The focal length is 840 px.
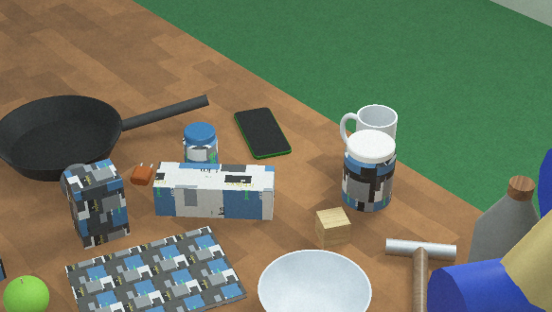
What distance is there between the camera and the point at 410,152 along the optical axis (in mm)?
2764

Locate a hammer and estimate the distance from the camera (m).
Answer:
(419, 303), 1.238 m

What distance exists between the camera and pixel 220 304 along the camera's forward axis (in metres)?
1.265

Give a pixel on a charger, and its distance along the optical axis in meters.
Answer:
[141,175], 1.484 meters

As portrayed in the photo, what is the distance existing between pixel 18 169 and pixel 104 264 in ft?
0.944

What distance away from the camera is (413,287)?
1.271m

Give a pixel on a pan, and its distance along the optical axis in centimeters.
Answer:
(68, 132), 161.3 centimeters

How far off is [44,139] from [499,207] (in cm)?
91.6

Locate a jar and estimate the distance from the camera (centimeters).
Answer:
(368, 170), 137.6 centimeters

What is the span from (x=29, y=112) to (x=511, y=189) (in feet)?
3.229

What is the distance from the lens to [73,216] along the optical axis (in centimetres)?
137.0

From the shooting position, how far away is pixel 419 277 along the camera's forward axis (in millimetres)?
1280

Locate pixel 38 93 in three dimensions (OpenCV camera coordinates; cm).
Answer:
(-49.3, -13.1, 173.1)

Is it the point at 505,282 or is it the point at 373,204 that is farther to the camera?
the point at 373,204

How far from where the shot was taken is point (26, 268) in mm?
1326

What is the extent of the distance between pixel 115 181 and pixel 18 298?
0.769ft

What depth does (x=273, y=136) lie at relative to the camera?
159.9 cm

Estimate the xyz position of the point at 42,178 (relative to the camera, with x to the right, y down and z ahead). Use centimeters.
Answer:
(-41.7, 4.0, 148.7)

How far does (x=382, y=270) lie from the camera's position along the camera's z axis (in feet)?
4.352
